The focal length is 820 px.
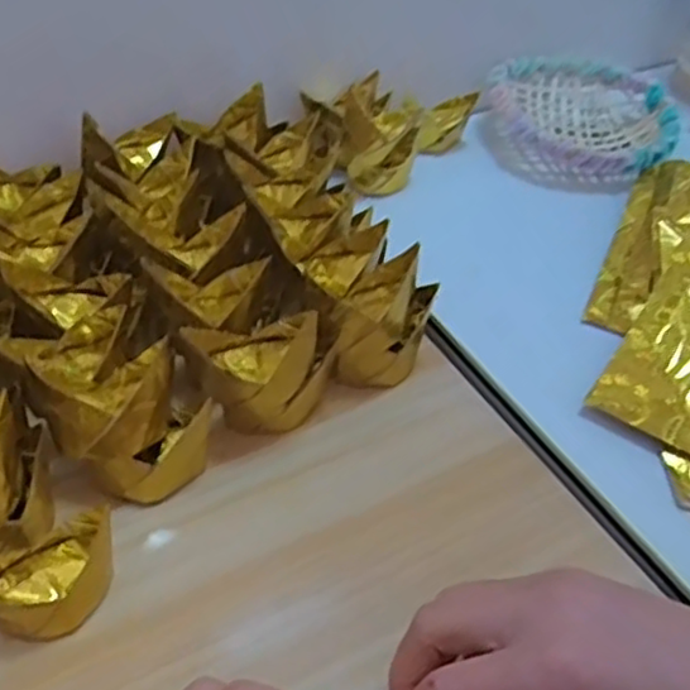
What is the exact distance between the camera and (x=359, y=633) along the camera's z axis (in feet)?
1.09

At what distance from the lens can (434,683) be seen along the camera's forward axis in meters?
0.26

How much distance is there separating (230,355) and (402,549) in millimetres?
116

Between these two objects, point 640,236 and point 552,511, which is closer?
point 552,511

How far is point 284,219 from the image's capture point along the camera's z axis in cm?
44.7

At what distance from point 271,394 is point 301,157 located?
0.17m

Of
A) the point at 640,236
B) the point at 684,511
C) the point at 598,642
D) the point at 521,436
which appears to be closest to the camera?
the point at 598,642

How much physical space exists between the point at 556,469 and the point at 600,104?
33.2 cm

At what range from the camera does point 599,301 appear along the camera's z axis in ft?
1.54

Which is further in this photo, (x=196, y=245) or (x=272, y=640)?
(x=196, y=245)

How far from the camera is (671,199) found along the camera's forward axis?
1.647ft

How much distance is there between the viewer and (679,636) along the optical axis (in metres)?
0.26

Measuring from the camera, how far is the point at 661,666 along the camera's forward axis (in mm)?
248

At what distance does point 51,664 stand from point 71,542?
1.84 inches

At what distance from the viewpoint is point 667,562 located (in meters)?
0.35

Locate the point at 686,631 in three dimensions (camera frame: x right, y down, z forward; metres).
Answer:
(0.112, 0.095, 0.266)

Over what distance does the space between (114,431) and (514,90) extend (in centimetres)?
39.9

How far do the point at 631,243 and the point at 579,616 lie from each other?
300 millimetres

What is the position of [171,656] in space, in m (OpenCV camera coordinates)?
(-0.068, 0.123, 0.314)

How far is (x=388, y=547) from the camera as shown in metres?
0.36

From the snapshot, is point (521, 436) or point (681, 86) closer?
point (521, 436)

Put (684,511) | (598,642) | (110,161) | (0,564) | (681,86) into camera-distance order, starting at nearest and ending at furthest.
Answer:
(598,642) < (0,564) < (684,511) < (110,161) < (681,86)

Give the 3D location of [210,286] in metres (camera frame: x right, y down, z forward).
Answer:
(-0.065, -0.027, 0.400)
